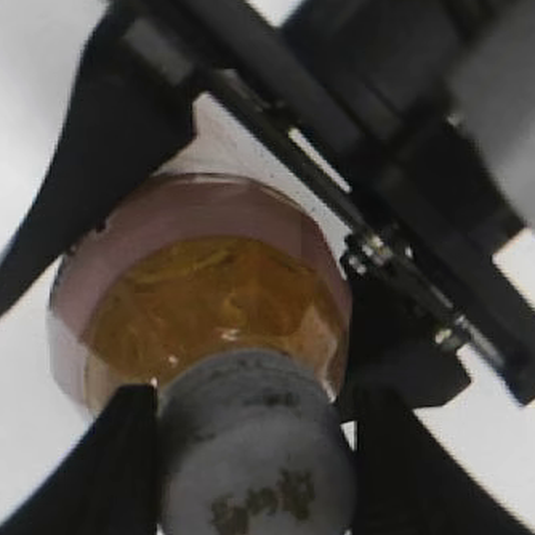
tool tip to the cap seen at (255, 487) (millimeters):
16
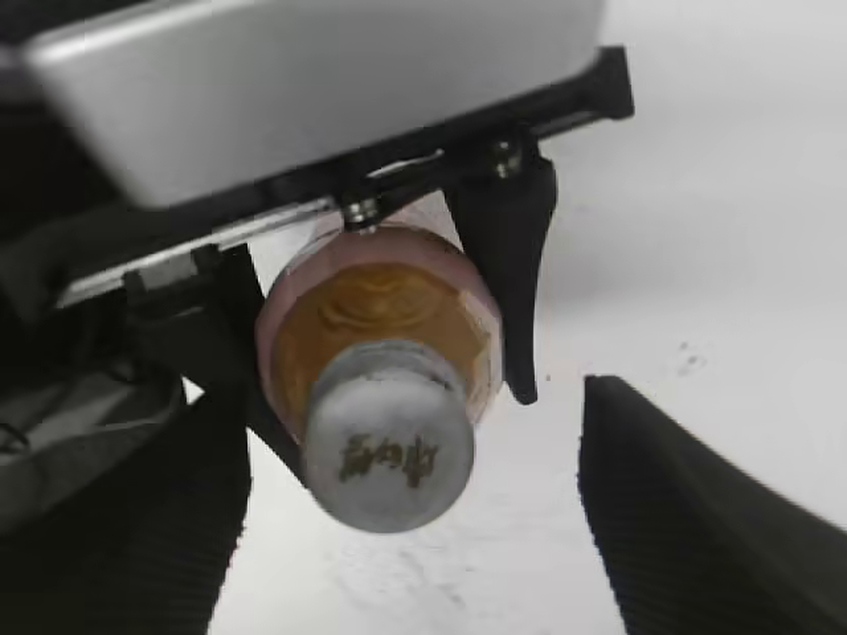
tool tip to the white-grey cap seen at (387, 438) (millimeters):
18
